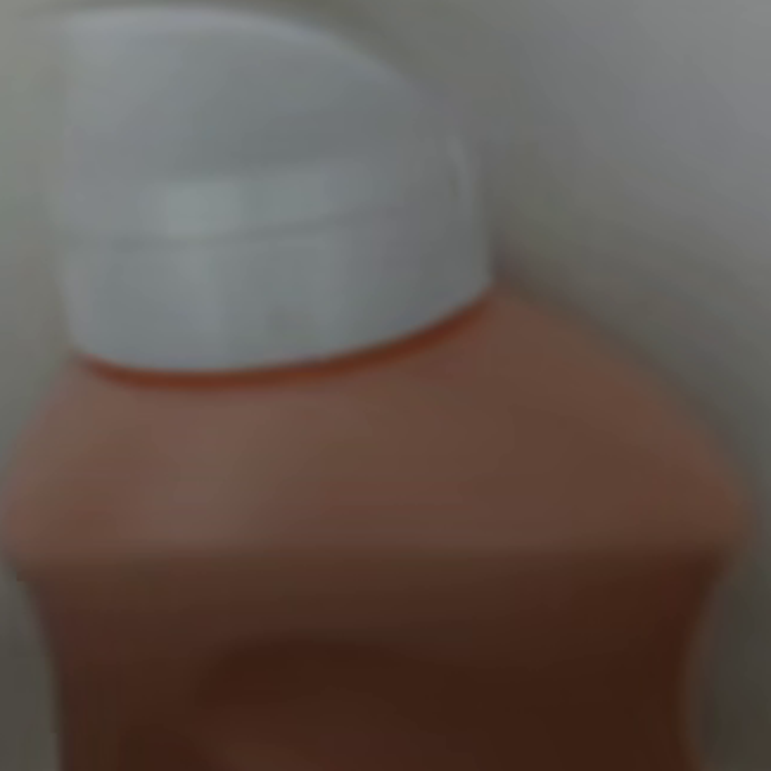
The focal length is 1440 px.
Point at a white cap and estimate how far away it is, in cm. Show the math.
Position in the image: (269, 207)
Endpoints: (60, 188), (473, 188)
Apparent size = 473 - 60 = 413 px
Actual size ≈ 3.2 cm
Distance = focal length * actual size / apparent size = 1440 * 3.2 / 413 = 11.2 cm
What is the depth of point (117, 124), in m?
0.108
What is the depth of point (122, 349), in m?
0.111
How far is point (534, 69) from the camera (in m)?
0.120
